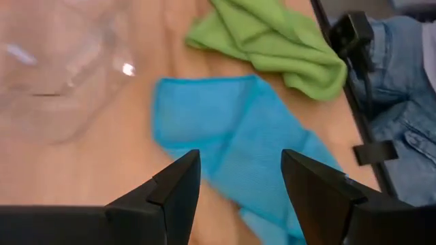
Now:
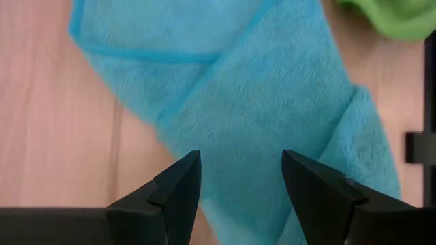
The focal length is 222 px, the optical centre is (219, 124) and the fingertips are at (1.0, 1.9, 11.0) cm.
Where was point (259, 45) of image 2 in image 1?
[252, 122]
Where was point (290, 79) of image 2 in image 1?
[272, 137]
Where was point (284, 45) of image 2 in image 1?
[264, 120]
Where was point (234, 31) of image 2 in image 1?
[236, 117]
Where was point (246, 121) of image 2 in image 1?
[255, 164]
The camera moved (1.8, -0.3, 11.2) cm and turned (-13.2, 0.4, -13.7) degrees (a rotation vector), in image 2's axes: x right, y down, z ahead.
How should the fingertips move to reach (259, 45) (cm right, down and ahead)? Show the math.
Same point in image 1: (252, 122)
Lens distortion: small
Corrected for the turn = (252, 122) rotated by (13.2, -0.4, 13.7) degrees = (257, 78)
Parallax in y = 78 - 45 = 33 px
Pixels from centre = 78 - 124 = -46 px
Depth = (focal length * move down - pixels from centre * move ahead) / parallax = (222 * (-0.3) - (-46) * 11.2) / 33 = (-66.6 - (-515.2)) / 33 = 448.6 / 33 = 13.6 cm
Right of the camera = (x - centre x) * depth / focal length = (259 - 219) * 13.6 / 222 = 2.5 cm
Down from the camera = (y - centre y) * depth / focal length = (45 - 124) * 13.6 / 222 = -4.8 cm
Offset = (right, down, depth) - fingertips = (2.5, -4.8, 13.6) - (1.0, 1.9, 11.0) = (1.5, -6.7, 2.6) cm
Between the fingers? no
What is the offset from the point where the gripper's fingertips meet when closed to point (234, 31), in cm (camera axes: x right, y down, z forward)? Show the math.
Same point in image 1: (236, 117)
Lens distortion: small
Corrected for the turn = (236, 117) rotated by (13.2, -0.4, 13.7) degrees = (242, 69)
Parallax in y = 69 - 31 = 38 px
Pixels from centre = 69 - 124 = -55 px
Depth = (focal length * move down - pixels from centre * move ahead) / parallax = (222 * (-0.3) - (-55) * 11.2) / 38 = (-66.6 - (-616)) / 38 = 549.4 / 38 = 14.5 cm
Right of the camera = (x - centre x) * depth / focal length = (234 - 219) * 14.5 / 222 = 1.0 cm
Down from the camera = (y - centre y) * depth / focal length = (31 - 124) * 14.5 / 222 = -6.1 cm
Offset = (right, down, depth) - fingertips = (1.0, -6.1, 14.5) - (1.0, 1.9, 11.0) = (0.0, -8.0, 3.5) cm
Between the fingers? no
